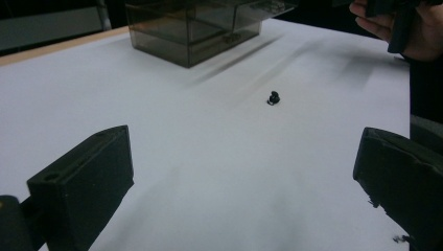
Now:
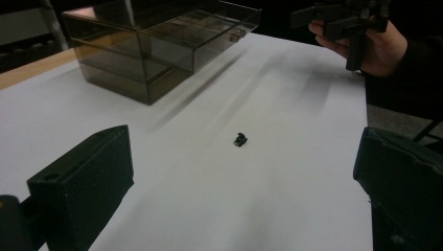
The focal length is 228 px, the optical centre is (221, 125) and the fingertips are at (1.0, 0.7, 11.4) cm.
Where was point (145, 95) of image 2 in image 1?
[186, 58]
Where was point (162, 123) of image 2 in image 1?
[198, 83]
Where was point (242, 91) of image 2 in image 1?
[278, 65]
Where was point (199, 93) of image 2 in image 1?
[234, 63]
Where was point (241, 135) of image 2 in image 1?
[275, 94]
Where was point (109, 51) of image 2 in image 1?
[156, 16]
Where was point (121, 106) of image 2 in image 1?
[161, 67]
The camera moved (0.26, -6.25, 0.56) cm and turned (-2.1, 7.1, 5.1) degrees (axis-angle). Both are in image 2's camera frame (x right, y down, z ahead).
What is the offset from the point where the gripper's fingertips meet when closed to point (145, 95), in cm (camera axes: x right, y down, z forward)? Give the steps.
Match in image 1: (186, 58)
Lens distortion: small
Without the rotation = (186, 58) rotated by (2.1, -7.1, -5.1) degrees = (149, 52)
Disparity in y = 52 − 95 = -43 px
Pixels from centre = 52 − 125 = -73 px
Depth = (focal length × move down − pixels from centre × move ahead) ÷ disparity = (228 × (-6.25) − (-73) × 0.56) ÷ (-43) = (-1425 − (-40.88)) ÷ (-43) = -1384.12 ÷ (-43) = 32.2 cm
Right of the camera = (x − centre x) × depth ÷ focal length = (145 − 221) × 32.2 ÷ 228 = -10.7 cm
Down from the camera = (y − centre y) × depth ÷ focal length = (95 − 125) × 32.2 ÷ 228 = -4.2 cm
Offset = (right, down, depth) − fingertips = (-10.7, -4.2, 32.2) − (1.0, 0.7, 11.4) = (-11.7, -4.9, 20.8) cm
If I closed now, would that point be between the fingertips? no
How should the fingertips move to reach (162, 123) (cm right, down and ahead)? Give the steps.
Match in image 1: (198, 83)
Lens distortion: small
Without the rotation = (198, 83) rotated by (2.1, -7.1, -5.1) degrees = (165, 77)
Disparity in y = 77 − 123 = -46 px
Pixels from centre = 77 − 125 = -48 px
Depth = (focal length × move down − pixels from centre × move ahead) ÷ disparity = (228 × (-6.25) − (-48) × 0.56) ÷ (-46) = (-1425 − (-26.88)) ÷ (-46) = -1398.12 ÷ (-46) = 30.4 cm
Right of the camera = (x − centre x) × depth ÷ focal length = (162 − 221) × 30.4 ÷ 228 = -7.9 cm
Down from the camera = (y − centre y) × depth ÷ focal length = (123 − 125) × 30.4 ÷ 228 = -0.3 cm
Offset = (right, down, depth) − fingertips = (-7.9, -0.3, 30.4) − (1.0, 0.7, 11.4) = (-8.9, -1.0, 19.0) cm
If I closed now, would that point be between the fingertips? no
